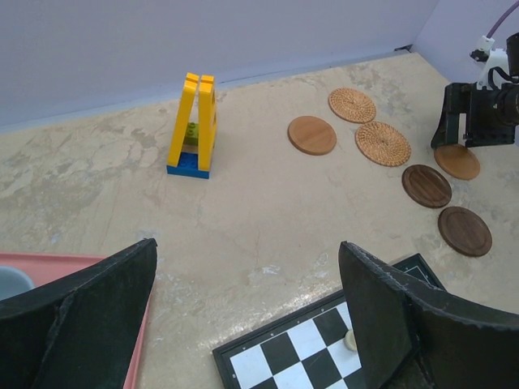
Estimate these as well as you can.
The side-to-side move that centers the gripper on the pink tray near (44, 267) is 260 mm left.
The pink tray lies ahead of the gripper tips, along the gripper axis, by 111 mm.
